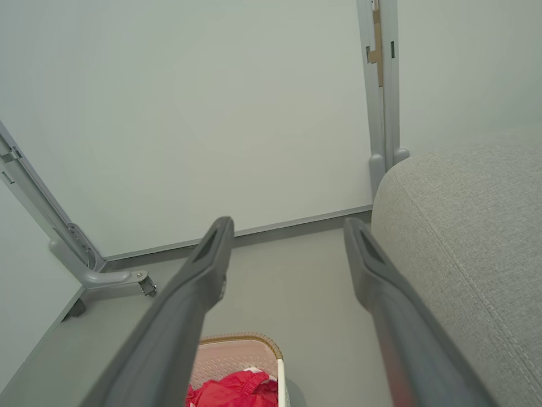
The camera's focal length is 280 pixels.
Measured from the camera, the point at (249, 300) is 74.2 cm away.
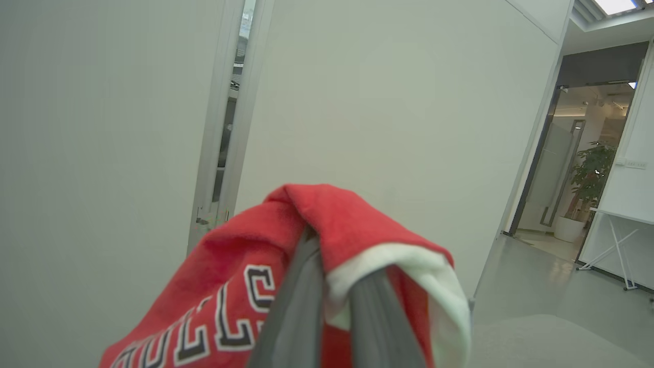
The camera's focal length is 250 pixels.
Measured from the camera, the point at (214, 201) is 55.7 cm away.
